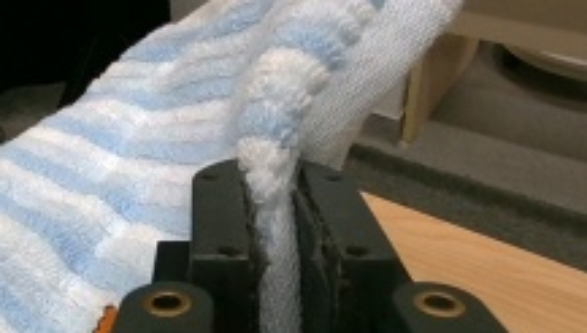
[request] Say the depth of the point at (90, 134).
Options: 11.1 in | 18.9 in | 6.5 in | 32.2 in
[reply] 6.5 in
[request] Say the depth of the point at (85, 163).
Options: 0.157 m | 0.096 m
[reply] 0.157 m
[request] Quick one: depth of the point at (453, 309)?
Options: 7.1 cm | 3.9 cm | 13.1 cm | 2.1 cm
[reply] 7.1 cm
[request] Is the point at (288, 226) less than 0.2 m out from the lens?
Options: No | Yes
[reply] Yes
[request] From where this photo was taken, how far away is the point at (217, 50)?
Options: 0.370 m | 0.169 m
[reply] 0.169 m
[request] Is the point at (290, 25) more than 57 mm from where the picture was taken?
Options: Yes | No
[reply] Yes
